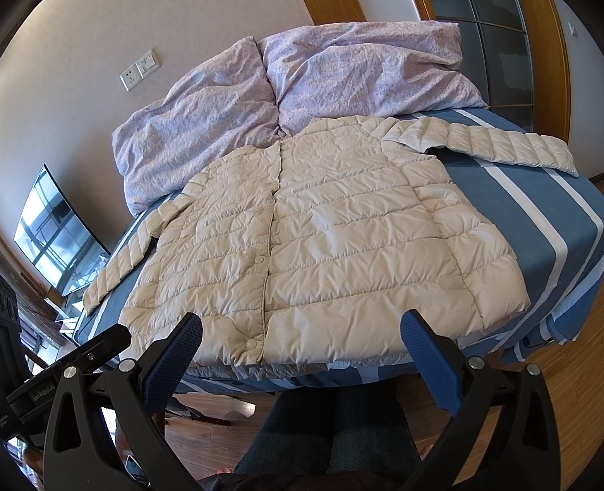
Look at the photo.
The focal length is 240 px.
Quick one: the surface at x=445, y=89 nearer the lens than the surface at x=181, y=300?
no

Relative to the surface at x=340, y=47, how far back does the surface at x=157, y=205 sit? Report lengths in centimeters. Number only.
22.8

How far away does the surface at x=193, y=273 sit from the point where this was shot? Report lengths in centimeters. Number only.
24.6

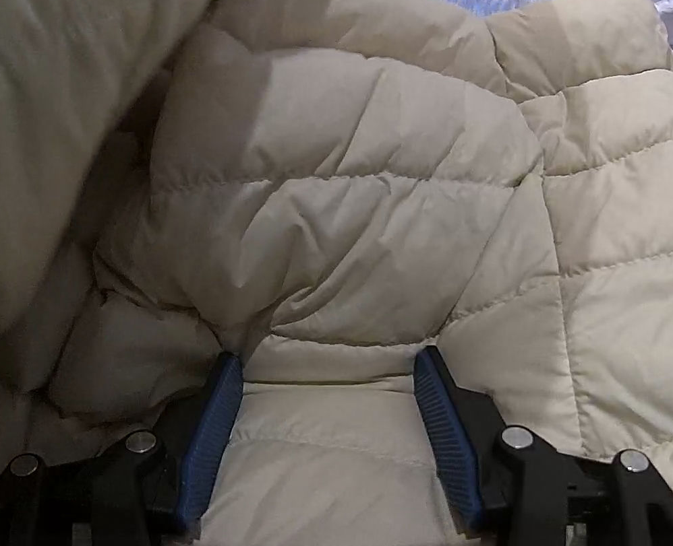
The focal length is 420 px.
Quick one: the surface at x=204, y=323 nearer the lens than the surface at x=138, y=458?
no

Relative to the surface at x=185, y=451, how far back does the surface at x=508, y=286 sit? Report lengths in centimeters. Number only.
4.6

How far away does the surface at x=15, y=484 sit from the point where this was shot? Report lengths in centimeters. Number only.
5.0

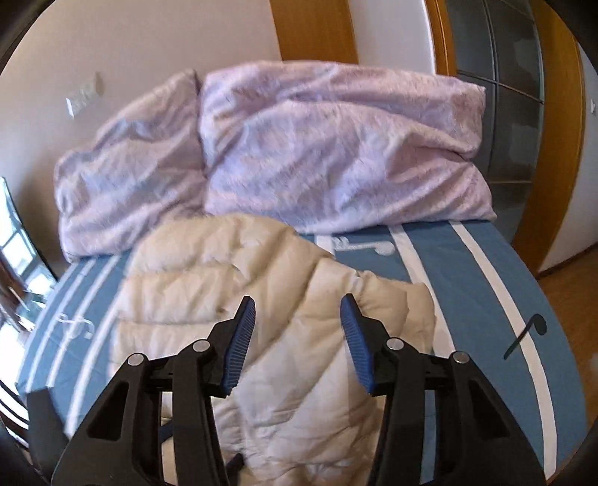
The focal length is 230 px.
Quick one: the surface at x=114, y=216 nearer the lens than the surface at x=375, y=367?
no

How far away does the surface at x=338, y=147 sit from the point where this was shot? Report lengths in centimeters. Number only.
32.1

